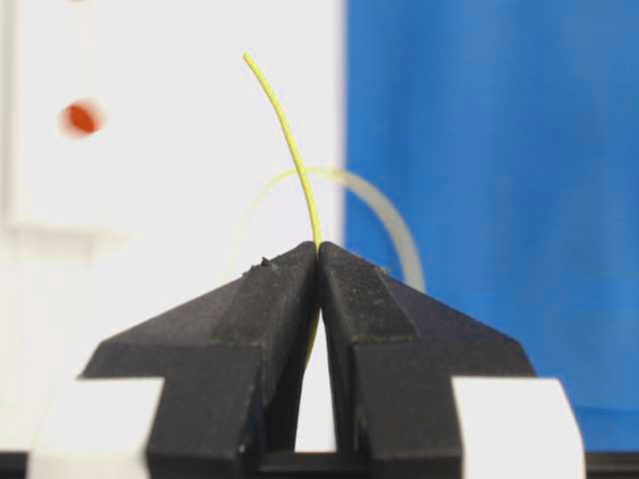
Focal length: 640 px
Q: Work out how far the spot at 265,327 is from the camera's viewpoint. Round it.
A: 8 cm.
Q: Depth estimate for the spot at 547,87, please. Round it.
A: 31 cm.
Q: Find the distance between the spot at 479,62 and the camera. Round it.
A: 31 cm.
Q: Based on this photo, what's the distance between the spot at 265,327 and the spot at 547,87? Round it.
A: 27 cm.
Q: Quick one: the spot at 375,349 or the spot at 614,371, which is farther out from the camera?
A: The spot at 614,371.
